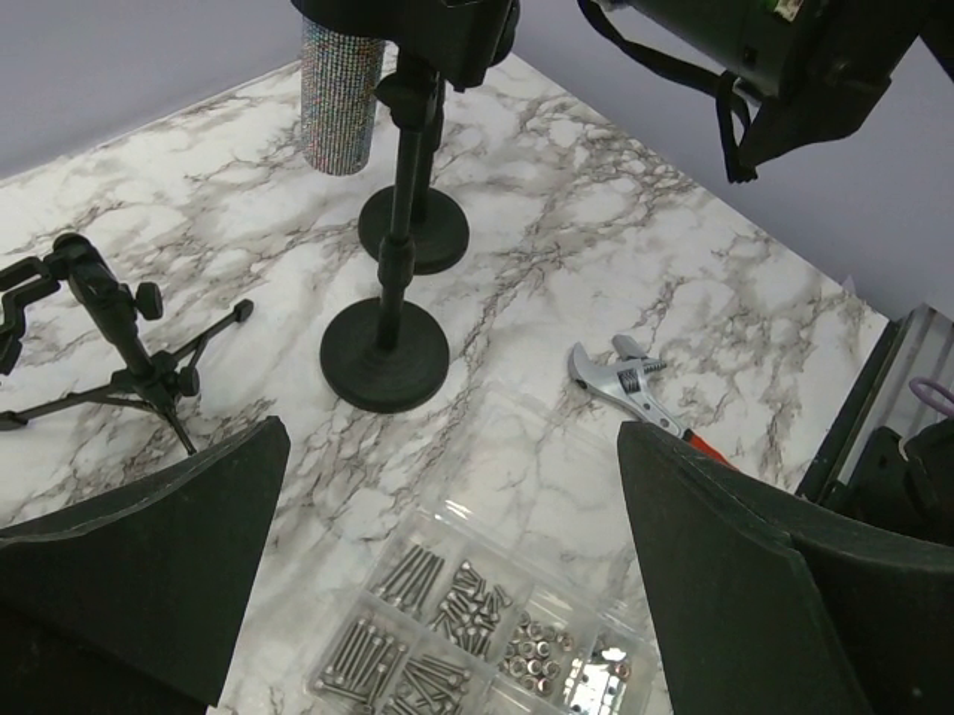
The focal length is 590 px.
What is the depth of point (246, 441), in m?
0.12
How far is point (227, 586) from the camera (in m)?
0.11
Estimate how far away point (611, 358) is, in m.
0.56
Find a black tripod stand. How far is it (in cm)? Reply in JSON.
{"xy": [154, 379], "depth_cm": 38.4}
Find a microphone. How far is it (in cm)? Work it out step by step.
Position in the image: (339, 63)
Endpoints: (301, 93), (375, 103)
Size in the image = sqrt((375 - 301)^2 + (103 - 93)^2) = 75 px
Actual size ≈ 3.7 cm
Distance = focal length * actual size / size in the image = 590 * 3.7 / 75 = 29.1 cm
